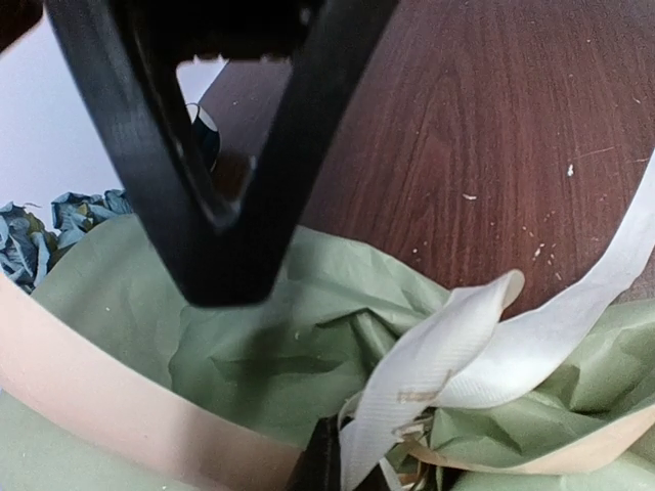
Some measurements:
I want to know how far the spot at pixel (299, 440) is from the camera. Around 12.6 centimetres
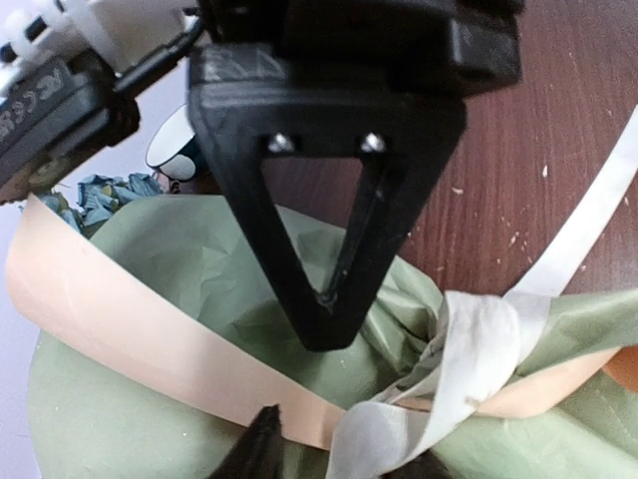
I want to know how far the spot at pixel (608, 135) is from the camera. Around 18.5 centimetres
